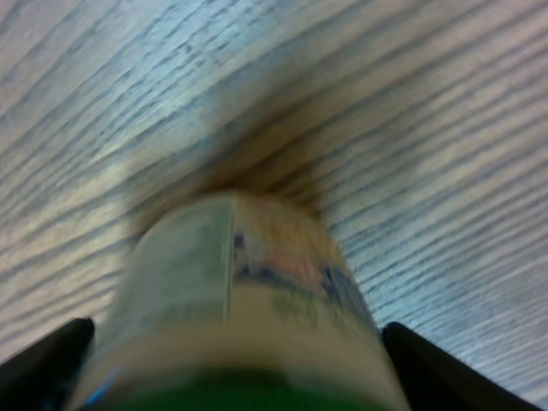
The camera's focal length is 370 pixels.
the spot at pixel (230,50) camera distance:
110 mm.
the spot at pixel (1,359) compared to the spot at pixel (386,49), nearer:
The spot at pixel (386,49).
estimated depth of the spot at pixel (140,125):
116 mm.
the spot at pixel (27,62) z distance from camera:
109 mm.
